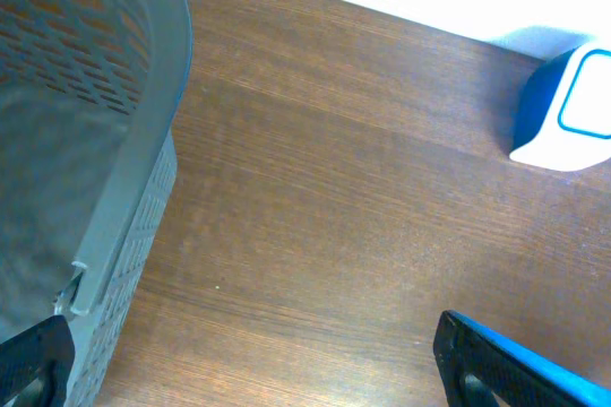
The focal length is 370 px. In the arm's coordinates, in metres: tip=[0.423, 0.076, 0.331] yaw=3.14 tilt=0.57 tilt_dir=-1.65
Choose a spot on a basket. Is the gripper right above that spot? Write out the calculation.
Basket: at (41, 80)
Going straight down, the gripper lands at: (242, 265)
Gap right in the image ≈ -0.221 m
Gap up in the image ≈ 0.198 m
Image right, in the arm's axes = (cos(yaw), sin(yaw)) = (cos(3.14), sin(3.14)) = (-1.000, 0.002)
Image up, in the arm's axes = (-sin(yaw), cos(yaw)) = (-0.002, -1.000)
Move = gap right × image right + gap up × image up = -0.221 × (-1.000, 0.002) + 0.198 × (-0.002, -1.000) = (0.221, -0.198) m
New position = tip + move = (0.423, 0.076) + (0.221, -0.198) = (0.644, -0.122) m
Distance to move = √(0.221² + (-0.198)²) = 0.297 m
Lined up (within 0.02 m)? 0.297 ≥ 0.02, so no
